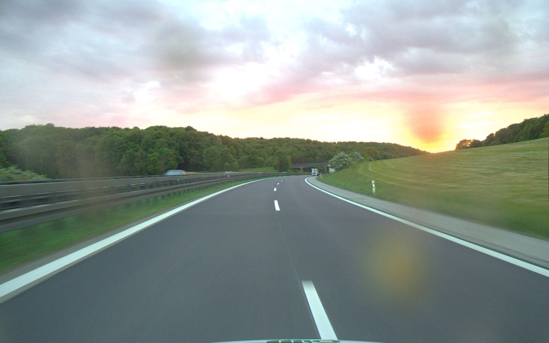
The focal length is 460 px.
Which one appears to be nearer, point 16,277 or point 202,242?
point 16,277

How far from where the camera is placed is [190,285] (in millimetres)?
6101

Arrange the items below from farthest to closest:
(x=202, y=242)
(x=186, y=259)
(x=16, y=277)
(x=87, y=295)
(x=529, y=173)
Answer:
(x=529, y=173), (x=202, y=242), (x=186, y=259), (x=16, y=277), (x=87, y=295)

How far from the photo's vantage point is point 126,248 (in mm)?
8772

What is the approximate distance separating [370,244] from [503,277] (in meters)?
3.23

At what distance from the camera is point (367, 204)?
21933 mm

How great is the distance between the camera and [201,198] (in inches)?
978

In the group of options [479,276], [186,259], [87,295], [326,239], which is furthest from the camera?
[326,239]

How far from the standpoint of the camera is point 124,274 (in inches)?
265

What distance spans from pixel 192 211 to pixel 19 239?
851 cm

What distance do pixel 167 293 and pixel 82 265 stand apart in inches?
90.9

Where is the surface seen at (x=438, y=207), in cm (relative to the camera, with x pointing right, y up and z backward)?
(643, -152, -1866)

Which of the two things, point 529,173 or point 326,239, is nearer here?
point 326,239

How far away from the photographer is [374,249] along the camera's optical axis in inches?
366

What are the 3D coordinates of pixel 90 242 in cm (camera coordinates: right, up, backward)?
(-389, -144, -953)

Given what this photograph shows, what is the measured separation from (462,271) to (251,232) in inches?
222

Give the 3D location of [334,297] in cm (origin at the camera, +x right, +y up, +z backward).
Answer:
(69, -151, -567)

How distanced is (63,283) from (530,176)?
39.2 m

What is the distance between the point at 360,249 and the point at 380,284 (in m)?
2.82

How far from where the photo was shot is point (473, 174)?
45.4 metres

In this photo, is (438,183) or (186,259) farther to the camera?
(438,183)

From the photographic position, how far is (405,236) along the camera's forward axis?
11.1m

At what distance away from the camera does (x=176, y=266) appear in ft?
24.1
